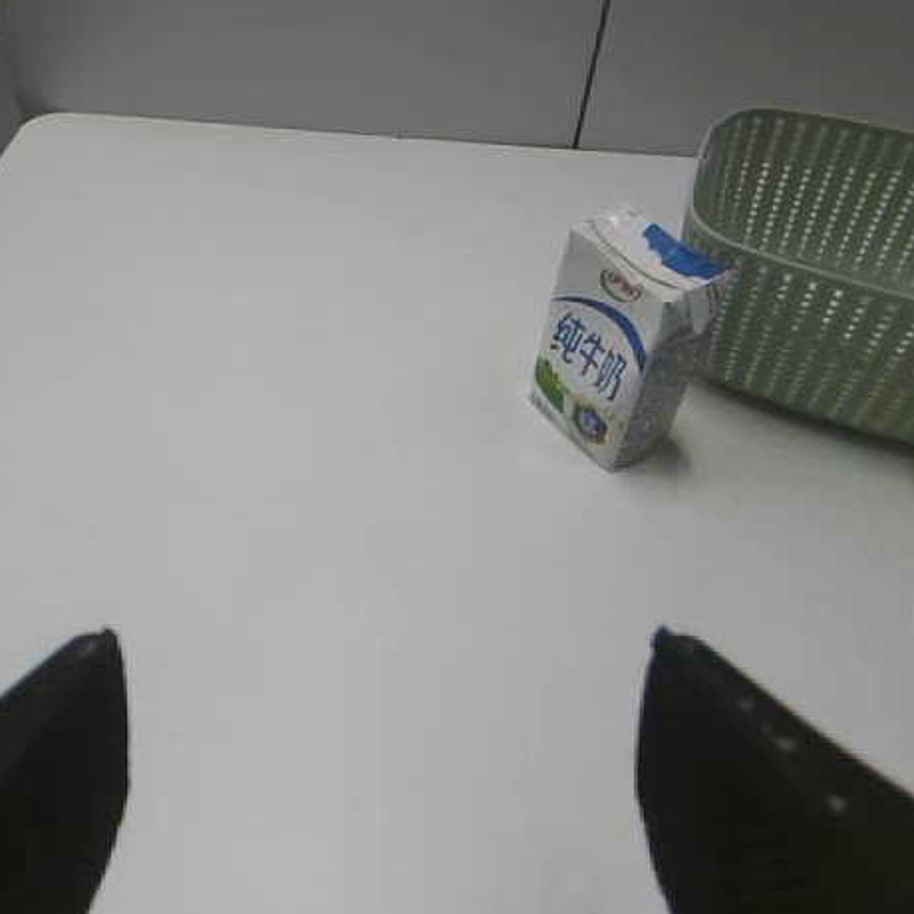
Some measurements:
The basket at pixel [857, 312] is at a depth of 445 mm.
The side-to-side move that centers the gripper on the basket is 218 mm to the right.
